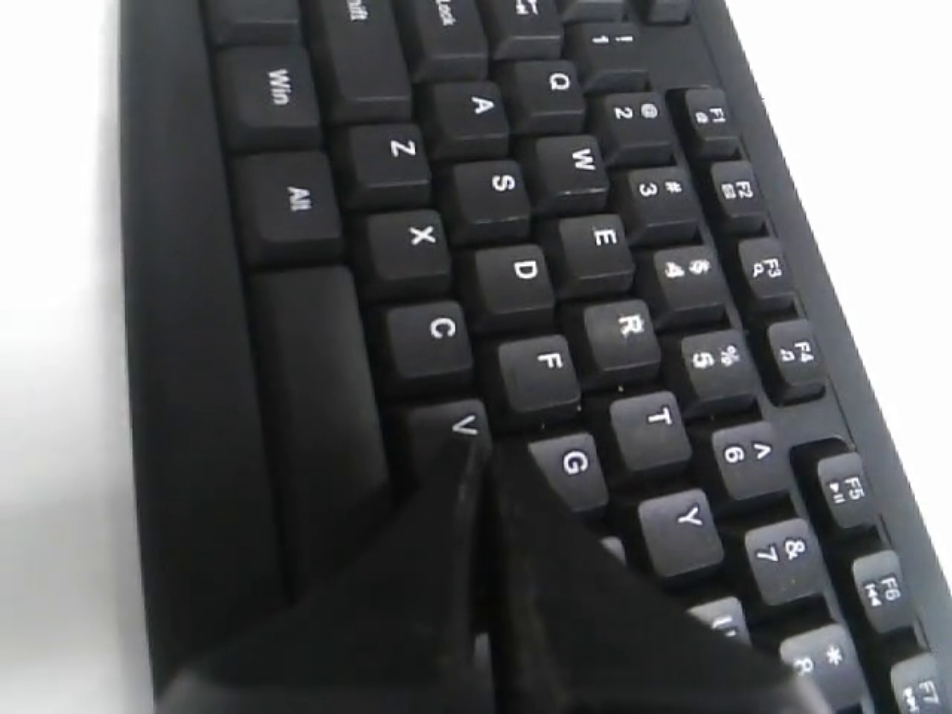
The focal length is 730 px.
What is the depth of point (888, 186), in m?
0.21
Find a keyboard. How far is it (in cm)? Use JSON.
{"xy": [506, 284], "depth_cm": 14.2}
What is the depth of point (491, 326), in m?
0.14
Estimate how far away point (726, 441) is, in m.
0.14
